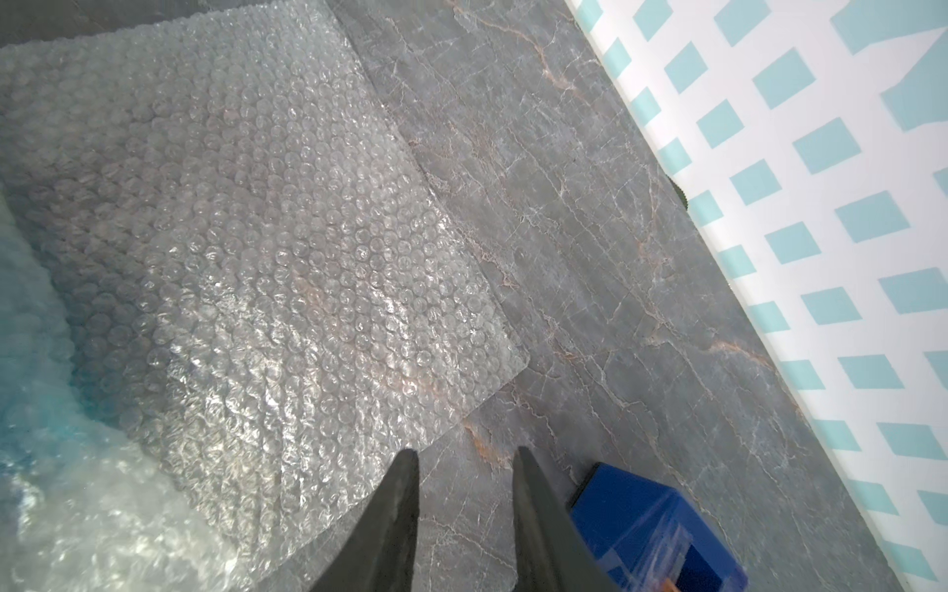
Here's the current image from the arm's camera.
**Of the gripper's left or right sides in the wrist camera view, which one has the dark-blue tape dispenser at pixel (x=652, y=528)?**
right

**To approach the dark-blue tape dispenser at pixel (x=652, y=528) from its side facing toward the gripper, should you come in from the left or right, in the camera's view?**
left

